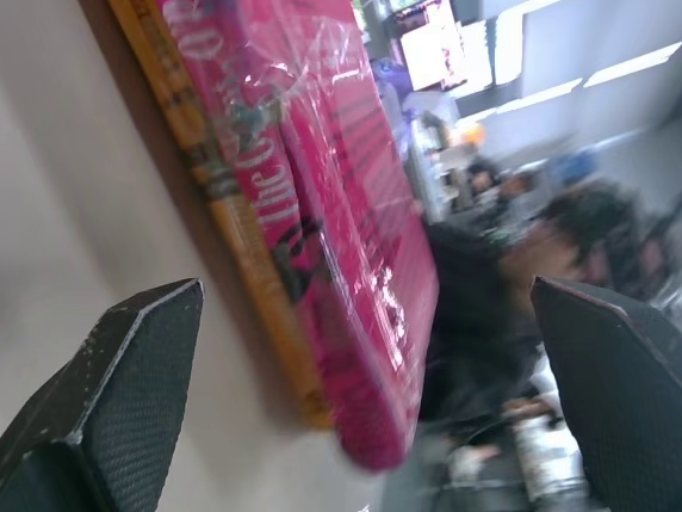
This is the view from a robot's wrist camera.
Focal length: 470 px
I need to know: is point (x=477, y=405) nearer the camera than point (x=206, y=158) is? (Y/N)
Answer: N
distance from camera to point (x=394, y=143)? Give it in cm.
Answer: 29.5cm
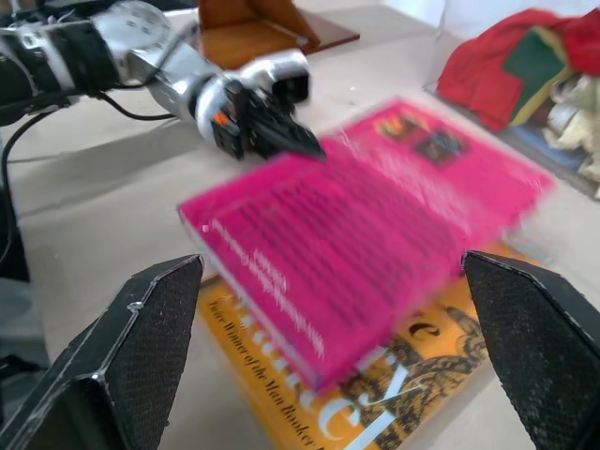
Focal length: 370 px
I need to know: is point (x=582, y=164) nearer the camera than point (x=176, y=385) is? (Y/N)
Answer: N
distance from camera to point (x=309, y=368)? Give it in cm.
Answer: 18.0cm
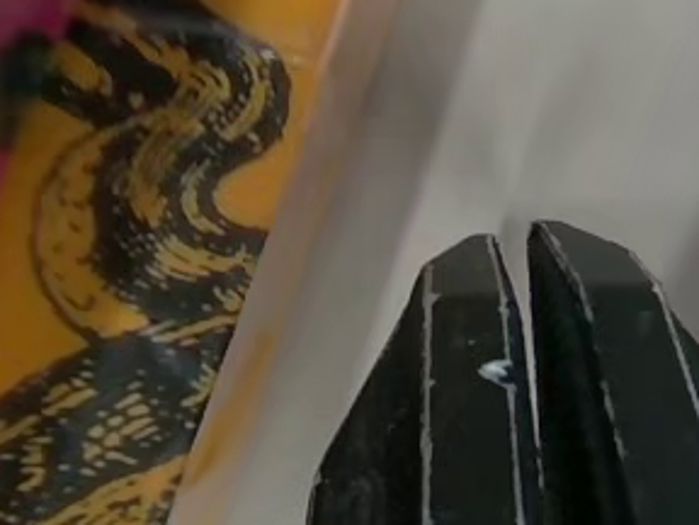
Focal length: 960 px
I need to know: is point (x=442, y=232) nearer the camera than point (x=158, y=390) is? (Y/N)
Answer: N
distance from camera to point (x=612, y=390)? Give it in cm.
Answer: 6.9cm
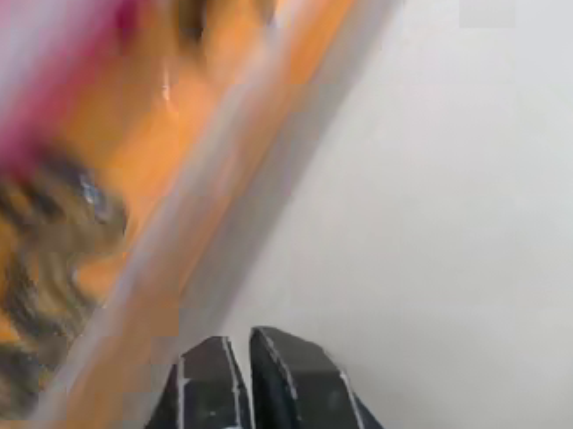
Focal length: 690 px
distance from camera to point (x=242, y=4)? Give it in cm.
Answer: 11.3cm
